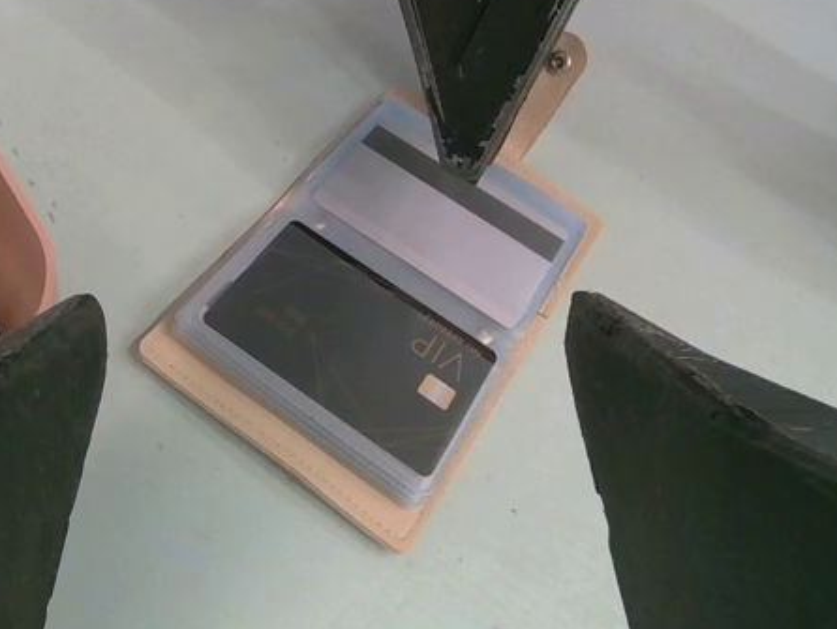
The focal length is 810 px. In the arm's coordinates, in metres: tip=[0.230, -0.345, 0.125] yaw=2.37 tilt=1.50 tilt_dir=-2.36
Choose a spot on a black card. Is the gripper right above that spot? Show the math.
Black card: pixel (319, 320)
Where the gripper would land: (266, 494)
Offset right in the picture ~ 0.013 m
Offset up in the picture ~ 0.053 m
Picture right, in the arm's axes = (cos(yaw), sin(yaw)) = (cos(2.37), sin(2.37)) = (-0.717, 0.697)
Picture up, in the arm's axes = (-sin(yaw), cos(yaw)) = (-0.697, -0.717)
Move = offset right * picture right + offset up * picture up = 0.013 * (-0.717, 0.697) + 0.053 * (-0.697, -0.717) = (-0.046, -0.029) m
Target = tip + move = (0.230, -0.345) + (-0.046, -0.029) = (0.184, -0.374) m
Length of the move = sqrt((-0.046)**2 + (-0.029)**2) = 0.054 m
Lined up (within 0.02 m)? 0.054 >= 0.02, so no
